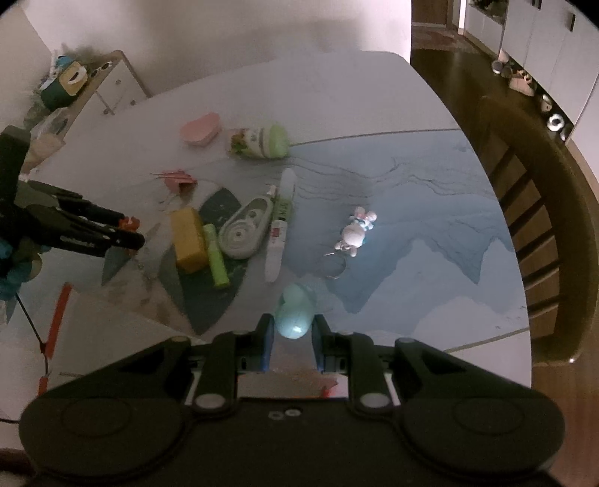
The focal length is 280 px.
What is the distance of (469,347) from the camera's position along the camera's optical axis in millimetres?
223

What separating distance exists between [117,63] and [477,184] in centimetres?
134.9

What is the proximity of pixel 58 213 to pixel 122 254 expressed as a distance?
0.589ft

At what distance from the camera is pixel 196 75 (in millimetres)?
1048

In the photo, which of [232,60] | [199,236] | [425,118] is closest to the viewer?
[199,236]

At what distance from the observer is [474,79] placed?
1439 millimetres

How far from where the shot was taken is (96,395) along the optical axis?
0.049 meters

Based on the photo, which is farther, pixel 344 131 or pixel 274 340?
pixel 344 131

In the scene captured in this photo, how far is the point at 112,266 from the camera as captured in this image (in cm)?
35.0

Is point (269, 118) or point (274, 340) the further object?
point (269, 118)

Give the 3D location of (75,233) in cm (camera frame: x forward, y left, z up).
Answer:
(17.7, 17.8, 1.8)

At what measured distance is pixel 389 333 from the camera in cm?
24.7

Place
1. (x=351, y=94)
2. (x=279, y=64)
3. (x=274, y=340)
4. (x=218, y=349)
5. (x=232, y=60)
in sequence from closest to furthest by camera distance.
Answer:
(x=218, y=349)
(x=274, y=340)
(x=351, y=94)
(x=279, y=64)
(x=232, y=60)

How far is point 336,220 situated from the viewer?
30.6 centimetres

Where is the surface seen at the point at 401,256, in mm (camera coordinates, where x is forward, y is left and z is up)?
(274, -113, -1)

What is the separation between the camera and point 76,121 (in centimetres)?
65.3

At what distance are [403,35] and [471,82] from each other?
1.010 meters

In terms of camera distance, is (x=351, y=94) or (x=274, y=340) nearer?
(x=274, y=340)

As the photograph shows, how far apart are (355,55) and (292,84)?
0.523 ft

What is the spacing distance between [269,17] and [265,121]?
877mm

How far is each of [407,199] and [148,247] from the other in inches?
13.32

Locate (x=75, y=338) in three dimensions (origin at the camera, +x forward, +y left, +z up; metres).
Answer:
(0.213, 0.224, -0.084)

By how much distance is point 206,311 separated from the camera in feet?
0.961
